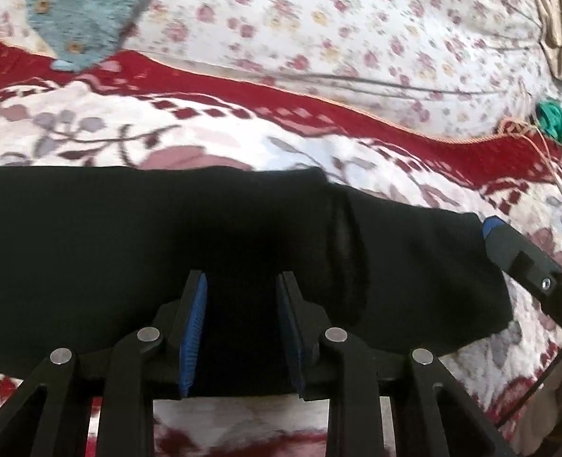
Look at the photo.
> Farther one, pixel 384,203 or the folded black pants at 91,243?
pixel 384,203
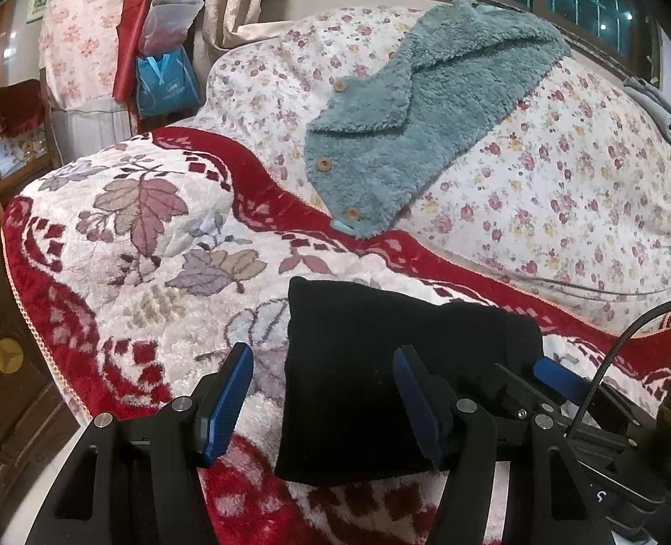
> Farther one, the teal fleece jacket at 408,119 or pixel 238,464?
teal fleece jacket at 408,119
